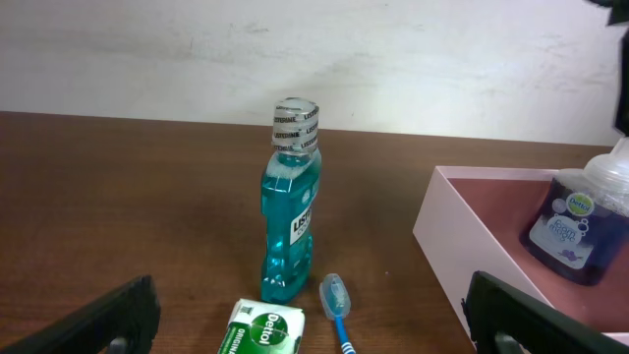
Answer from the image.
gripper has to go left to reach the toothbrush?
a) No
b) Yes
Answer: a) No
gripper has to go left to reach the green-and-white soap pack?
a) Yes
b) No
Answer: a) Yes
gripper has to go left to reach the teal mouthwash bottle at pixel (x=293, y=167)?
a) No
b) Yes
Answer: b) Yes
Is it an upward or downward move in the gripper's image to point at the toothbrush?
a) up
b) down
Answer: b) down
Looking at the wrist feed, should the fingers be moved up or down to point at the green-and-white soap pack?
a) up
b) down
Answer: b) down
